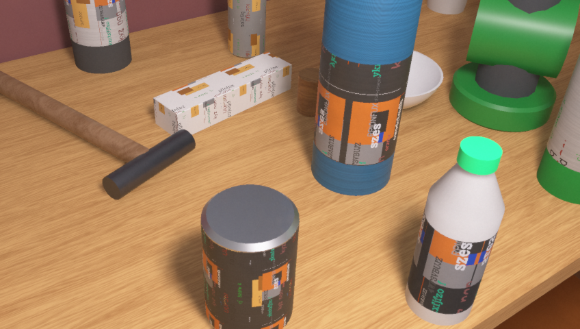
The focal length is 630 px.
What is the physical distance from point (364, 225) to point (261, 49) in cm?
36.5

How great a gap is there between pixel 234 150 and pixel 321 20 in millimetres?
378

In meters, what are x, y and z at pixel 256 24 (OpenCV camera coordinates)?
(-0.045, -0.192, 0.859)

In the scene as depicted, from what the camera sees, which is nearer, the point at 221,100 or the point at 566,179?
the point at 566,179

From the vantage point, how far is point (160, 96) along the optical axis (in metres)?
0.729

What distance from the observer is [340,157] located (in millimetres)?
635

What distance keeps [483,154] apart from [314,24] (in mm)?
592

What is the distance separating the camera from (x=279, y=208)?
1.554 feet

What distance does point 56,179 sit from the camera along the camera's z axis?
0.659m

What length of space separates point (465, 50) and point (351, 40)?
1.453ft

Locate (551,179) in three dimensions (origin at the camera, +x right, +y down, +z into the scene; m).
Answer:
(0.281, 0.016, 0.671)

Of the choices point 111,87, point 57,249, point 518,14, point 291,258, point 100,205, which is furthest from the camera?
point 111,87

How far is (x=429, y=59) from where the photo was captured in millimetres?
826

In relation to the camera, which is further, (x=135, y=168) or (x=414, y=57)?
(x=414, y=57)

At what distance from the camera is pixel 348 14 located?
546 mm

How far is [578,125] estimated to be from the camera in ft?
2.045

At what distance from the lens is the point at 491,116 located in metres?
0.761
